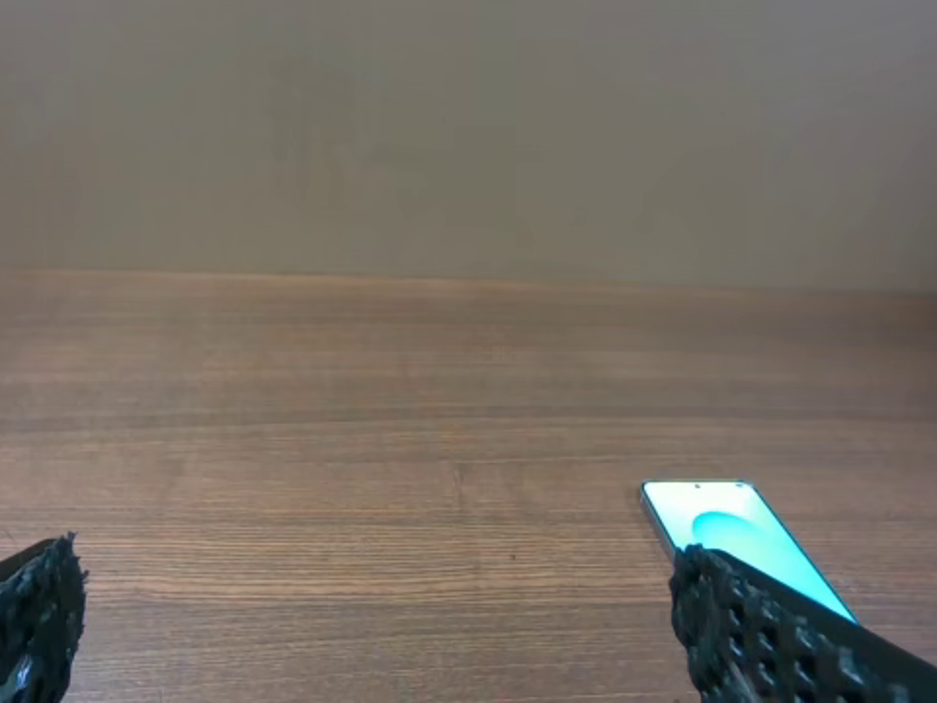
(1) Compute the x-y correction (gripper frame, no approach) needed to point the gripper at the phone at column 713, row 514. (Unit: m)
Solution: Shift 0.18m to the right and 0.16m down.
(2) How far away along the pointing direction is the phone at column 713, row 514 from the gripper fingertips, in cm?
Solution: 21cm in the pointing direction.
